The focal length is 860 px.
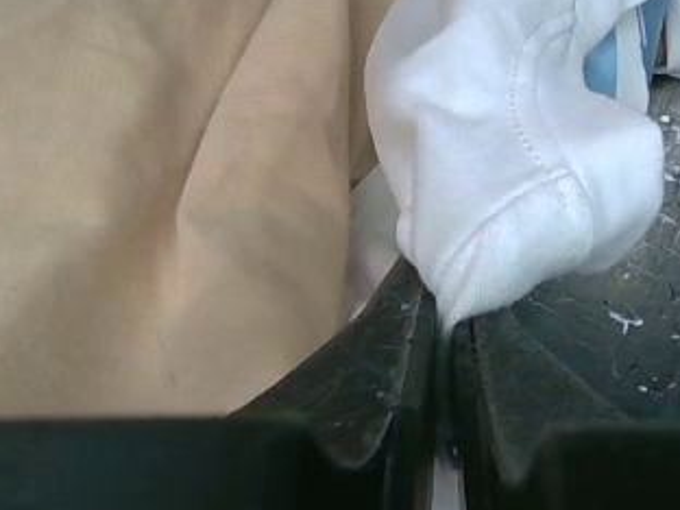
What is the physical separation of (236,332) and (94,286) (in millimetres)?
33

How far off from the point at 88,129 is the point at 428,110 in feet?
0.412

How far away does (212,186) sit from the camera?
225 millimetres

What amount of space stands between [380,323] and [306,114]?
0.478 ft

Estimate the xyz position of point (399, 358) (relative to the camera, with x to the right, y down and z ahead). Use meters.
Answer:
(0.007, 0.011, 0.097)

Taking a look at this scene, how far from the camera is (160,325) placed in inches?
7.85

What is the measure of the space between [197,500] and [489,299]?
0.085m

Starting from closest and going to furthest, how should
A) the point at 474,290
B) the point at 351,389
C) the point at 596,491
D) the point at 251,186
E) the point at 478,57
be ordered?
the point at 596,491
the point at 351,389
the point at 474,290
the point at 478,57
the point at 251,186

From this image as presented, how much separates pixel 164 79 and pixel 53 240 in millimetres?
74

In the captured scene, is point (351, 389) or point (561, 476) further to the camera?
point (351, 389)

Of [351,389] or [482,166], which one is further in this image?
[482,166]

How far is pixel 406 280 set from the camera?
12.8 cm

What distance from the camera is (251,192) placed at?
22.4cm

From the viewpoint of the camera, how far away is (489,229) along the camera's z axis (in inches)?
4.66

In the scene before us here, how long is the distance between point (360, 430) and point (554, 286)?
31.1cm

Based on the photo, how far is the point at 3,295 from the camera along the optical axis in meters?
0.189

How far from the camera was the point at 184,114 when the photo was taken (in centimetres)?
25.6

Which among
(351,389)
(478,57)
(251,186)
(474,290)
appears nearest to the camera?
(351,389)

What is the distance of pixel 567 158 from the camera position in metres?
0.124

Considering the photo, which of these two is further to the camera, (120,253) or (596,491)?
(120,253)

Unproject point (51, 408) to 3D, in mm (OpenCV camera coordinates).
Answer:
(-54, 29, 175)

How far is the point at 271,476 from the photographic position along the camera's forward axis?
0.038 meters

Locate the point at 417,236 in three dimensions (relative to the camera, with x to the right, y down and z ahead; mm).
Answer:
(12, -3, 126)
